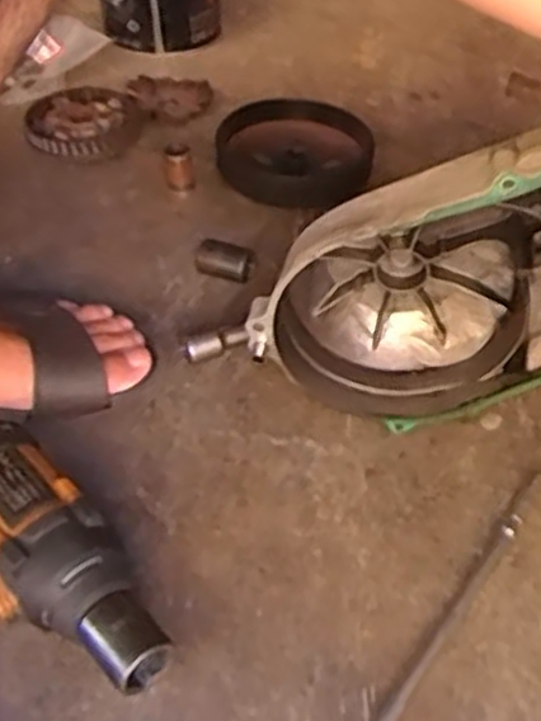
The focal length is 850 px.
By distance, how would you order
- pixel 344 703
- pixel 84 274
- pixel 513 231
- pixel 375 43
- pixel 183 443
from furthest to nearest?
pixel 375 43 → pixel 84 274 → pixel 183 443 → pixel 513 231 → pixel 344 703

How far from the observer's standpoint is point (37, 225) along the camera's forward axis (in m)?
0.73

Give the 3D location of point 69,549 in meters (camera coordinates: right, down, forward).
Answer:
(-0.096, 0.091, 0.436)

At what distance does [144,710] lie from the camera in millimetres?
444

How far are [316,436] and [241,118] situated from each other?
0.35 m

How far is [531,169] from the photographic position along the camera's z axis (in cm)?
39.8

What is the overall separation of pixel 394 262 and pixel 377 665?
0.797 ft

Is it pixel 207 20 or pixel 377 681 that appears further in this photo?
pixel 207 20

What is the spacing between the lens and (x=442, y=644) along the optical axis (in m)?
0.45

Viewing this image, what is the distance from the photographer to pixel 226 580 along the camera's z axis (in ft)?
1.61

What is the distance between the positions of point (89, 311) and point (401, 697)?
324 millimetres

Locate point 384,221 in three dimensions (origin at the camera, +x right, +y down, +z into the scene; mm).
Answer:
(60, -73, 437)

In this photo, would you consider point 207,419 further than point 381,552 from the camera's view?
Yes

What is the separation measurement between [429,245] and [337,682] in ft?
0.85

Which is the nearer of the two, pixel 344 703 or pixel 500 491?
pixel 344 703

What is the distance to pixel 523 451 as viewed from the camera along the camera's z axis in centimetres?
54.4

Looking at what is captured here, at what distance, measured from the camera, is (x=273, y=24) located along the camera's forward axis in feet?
3.25

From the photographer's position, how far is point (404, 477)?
1.744 feet

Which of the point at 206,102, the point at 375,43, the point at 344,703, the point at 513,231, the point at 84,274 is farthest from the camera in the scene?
the point at 375,43

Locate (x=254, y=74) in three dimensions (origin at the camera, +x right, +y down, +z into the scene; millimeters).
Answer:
(-15, -303, 894)

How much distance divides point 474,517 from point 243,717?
6.86 inches

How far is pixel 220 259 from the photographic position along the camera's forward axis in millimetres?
656

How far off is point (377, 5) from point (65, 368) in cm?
70.0
